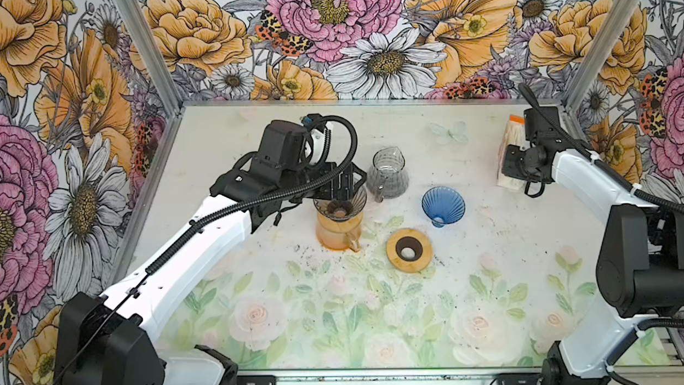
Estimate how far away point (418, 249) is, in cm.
92.1
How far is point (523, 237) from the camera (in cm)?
96.3
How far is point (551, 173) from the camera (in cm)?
69.5
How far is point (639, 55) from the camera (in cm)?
98.7
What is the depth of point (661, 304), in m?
0.50
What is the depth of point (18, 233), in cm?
69.9
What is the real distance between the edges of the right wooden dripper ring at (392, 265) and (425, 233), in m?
0.11
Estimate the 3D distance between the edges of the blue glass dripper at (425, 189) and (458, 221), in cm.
10.6
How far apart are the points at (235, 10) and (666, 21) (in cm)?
98.7
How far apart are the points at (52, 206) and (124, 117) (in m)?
0.31
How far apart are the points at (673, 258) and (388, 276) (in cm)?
52.7
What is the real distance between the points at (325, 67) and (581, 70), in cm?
72.6
